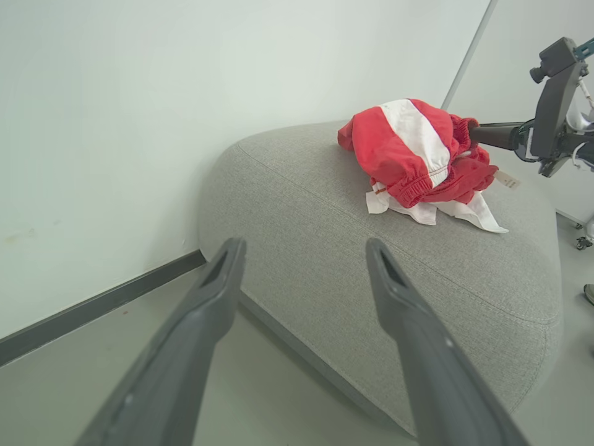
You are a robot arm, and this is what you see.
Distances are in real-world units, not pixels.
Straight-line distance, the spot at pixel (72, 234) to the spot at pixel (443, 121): 0.499m.
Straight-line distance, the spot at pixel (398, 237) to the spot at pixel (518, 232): 0.197m.
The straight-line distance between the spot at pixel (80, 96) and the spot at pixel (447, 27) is 1.206m.
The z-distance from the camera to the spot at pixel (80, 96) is 0.341m.
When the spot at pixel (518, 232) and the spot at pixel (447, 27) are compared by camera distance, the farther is the spot at pixel (447, 27).
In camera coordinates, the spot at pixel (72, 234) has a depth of 0.414m.
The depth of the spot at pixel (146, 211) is 0.495m.
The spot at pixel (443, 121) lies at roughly 0.334m from the camera.
